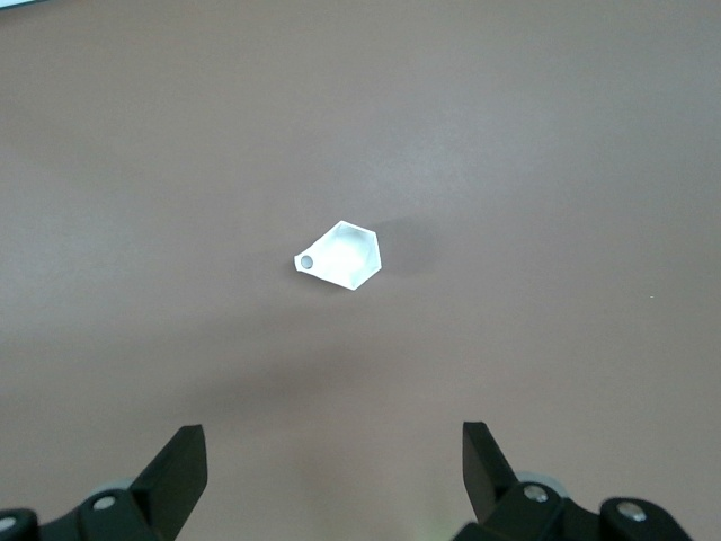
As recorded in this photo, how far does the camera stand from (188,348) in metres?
0.659

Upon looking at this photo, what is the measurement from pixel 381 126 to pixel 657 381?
55.9 centimetres

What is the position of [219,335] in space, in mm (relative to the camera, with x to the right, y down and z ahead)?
(-217, 95, 656)

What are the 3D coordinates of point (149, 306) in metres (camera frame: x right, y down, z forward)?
(-0.322, 0.051, 0.653)

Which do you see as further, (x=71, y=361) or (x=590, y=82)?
(x=71, y=361)

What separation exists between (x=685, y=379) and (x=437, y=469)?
1.304ft

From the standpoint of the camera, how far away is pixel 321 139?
62.0 cm

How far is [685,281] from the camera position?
63.2cm

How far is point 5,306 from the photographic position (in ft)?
2.151

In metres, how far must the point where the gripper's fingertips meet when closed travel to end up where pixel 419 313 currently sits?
0.491

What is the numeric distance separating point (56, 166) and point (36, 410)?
37.9 centimetres

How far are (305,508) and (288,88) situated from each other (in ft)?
2.092

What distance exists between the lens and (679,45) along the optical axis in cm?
59.5

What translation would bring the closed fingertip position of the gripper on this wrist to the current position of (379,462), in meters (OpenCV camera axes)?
(0.035, 0.236, 0.510)

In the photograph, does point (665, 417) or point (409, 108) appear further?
point (665, 417)

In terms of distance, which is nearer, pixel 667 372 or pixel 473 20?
pixel 473 20

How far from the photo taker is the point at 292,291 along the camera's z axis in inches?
25.45

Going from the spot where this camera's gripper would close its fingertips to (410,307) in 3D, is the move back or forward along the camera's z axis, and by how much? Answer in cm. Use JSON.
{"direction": "forward", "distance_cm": 48.2}

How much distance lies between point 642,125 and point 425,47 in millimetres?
325

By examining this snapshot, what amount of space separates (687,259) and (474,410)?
0.381 meters

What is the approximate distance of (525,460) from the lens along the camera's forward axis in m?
0.669

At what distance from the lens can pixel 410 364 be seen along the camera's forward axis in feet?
2.149

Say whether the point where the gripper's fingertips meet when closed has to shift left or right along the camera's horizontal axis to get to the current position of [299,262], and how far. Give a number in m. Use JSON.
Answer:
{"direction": "left", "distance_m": 0.081}

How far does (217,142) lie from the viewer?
623mm

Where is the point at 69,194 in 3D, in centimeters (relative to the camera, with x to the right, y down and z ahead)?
(-43.3, -11.5, 63.5)
